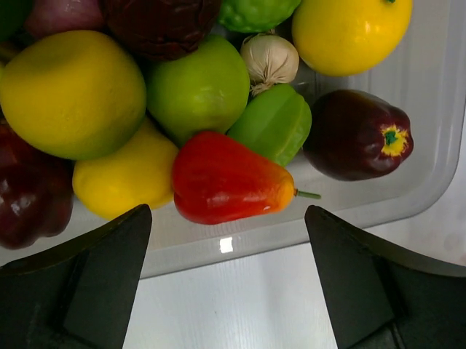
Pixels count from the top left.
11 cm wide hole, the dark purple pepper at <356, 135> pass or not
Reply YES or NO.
YES.
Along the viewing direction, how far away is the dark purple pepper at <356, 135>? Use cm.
19.9 cm.
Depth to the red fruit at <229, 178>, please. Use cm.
17.0 cm.
